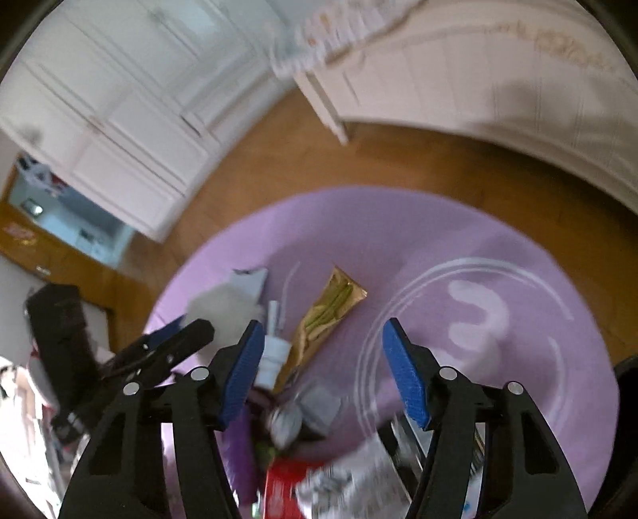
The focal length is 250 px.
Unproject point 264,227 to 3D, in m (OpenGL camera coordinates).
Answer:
(-0.057, 0.041, -0.261)

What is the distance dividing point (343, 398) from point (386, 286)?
88 mm

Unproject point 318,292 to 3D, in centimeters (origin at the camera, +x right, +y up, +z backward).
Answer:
(0.0, -2.2, -20.3)

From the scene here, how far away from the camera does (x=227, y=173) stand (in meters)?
1.632

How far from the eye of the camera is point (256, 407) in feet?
0.546

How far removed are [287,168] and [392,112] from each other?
663mm

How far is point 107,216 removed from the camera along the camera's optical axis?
2537 mm

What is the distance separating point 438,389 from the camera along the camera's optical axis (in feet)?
0.234

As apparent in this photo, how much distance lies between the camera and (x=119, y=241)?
8.450 ft

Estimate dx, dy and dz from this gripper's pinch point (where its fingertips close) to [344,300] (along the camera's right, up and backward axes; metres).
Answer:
(0.018, 0.012, -0.048)

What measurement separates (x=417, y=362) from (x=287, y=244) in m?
0.177

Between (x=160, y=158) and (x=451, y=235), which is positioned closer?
(x=451, y=235)

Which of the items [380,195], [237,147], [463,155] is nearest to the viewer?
[380,195]

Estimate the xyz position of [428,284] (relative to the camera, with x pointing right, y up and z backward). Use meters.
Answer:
(0.077, -0.013, -0.160)

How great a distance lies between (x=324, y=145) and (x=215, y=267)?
1.147 m

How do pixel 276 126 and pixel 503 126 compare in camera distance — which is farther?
pixel 276 126

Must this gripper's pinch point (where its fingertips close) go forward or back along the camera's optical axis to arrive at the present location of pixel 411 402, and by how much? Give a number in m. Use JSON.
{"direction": "back", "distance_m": 0.053}

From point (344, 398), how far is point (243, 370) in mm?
100

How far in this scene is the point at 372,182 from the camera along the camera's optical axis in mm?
956

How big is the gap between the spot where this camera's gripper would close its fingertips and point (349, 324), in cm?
5.6

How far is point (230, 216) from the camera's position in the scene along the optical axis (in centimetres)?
135.7

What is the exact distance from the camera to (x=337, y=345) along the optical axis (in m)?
0.179

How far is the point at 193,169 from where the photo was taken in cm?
166.9

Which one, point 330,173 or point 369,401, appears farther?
point 330,173

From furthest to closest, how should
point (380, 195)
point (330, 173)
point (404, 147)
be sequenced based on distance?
point (330, 173)
point (404, 147)
point (380, 195)

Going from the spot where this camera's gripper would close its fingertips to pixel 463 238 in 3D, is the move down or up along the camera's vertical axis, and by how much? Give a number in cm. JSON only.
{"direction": "up", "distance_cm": 5.7}

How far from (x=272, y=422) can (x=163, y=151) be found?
1945 millimetres
